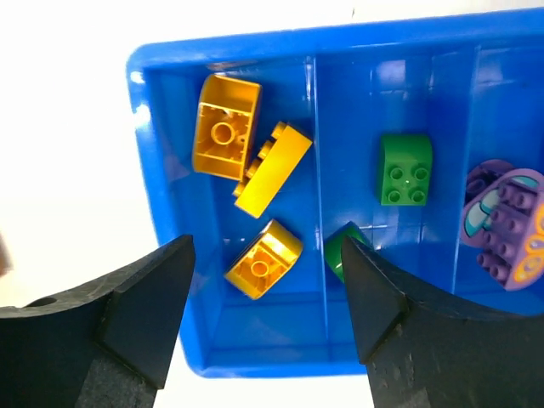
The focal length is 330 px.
The along-axis distance from the fingertips to the blue tray @ column 255, row 38 works out to 7.1 cm.
